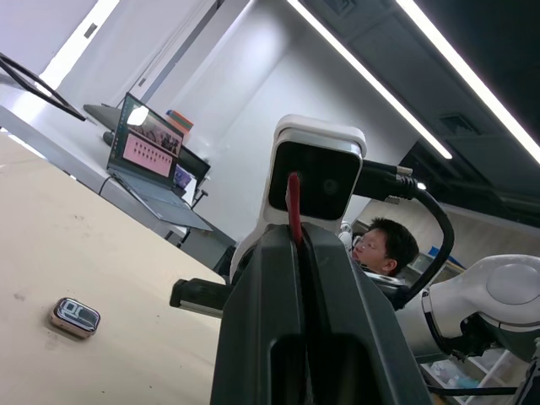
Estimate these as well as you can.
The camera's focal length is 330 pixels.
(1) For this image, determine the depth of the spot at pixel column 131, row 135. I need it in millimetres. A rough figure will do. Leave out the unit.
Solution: 991
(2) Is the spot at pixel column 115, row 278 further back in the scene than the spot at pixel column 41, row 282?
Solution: Yes.
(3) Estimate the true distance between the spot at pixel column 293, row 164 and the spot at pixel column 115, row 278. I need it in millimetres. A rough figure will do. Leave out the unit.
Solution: 335
